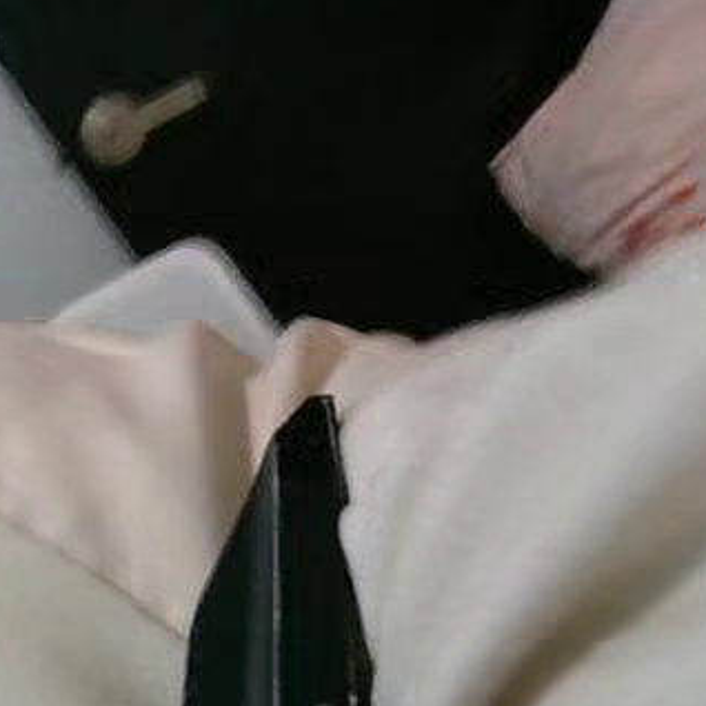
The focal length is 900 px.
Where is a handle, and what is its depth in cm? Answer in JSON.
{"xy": [136, 120], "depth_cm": 98.2}
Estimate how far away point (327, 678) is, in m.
0.069
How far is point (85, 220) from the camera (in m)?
0.984
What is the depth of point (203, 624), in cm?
8.1
